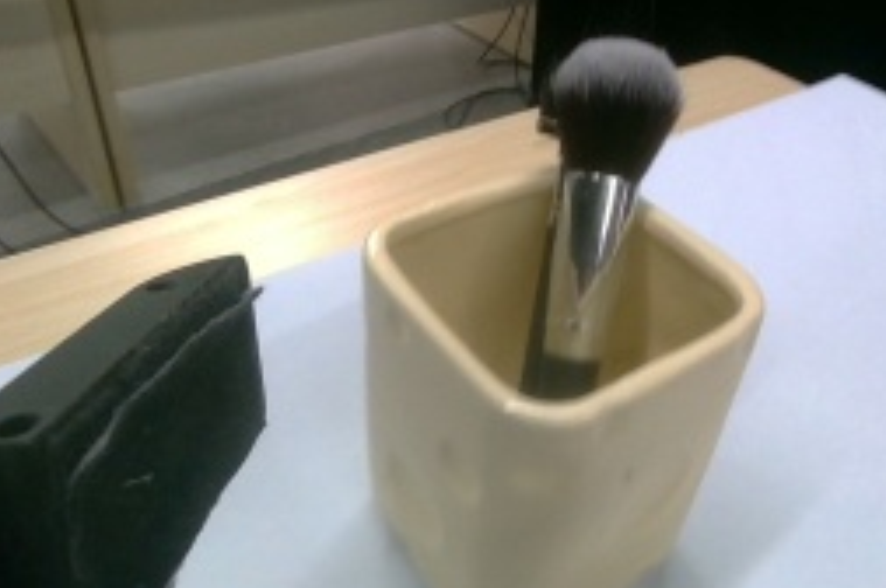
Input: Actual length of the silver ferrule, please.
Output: I'd put the silver ferrule at 5.0 cm.
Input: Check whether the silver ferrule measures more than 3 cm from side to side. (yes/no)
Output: No
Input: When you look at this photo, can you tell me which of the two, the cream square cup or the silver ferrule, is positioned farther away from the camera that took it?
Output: I think the silver ferrule.
